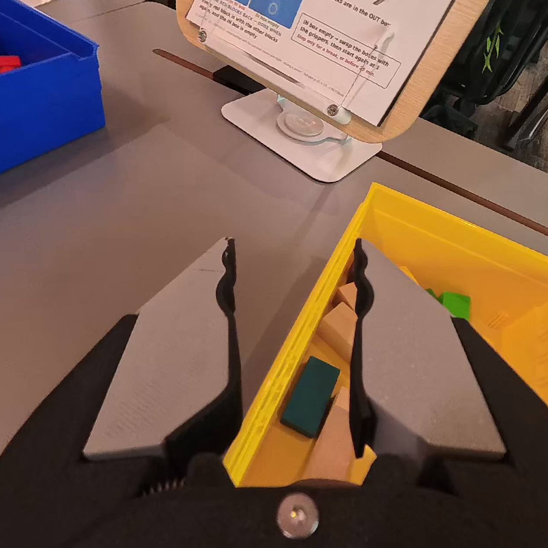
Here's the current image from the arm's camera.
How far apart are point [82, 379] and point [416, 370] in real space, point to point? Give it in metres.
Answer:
Around 0.071 m, point to point.
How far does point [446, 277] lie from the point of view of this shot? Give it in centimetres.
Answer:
Point [446, 277] sits about 36.1 cm away.
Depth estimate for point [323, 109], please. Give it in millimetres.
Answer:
That's 375 mm.
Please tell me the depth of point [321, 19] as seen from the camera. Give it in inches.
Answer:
Around 14.7 in.
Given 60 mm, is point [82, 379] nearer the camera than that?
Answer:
No.
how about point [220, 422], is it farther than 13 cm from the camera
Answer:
No.
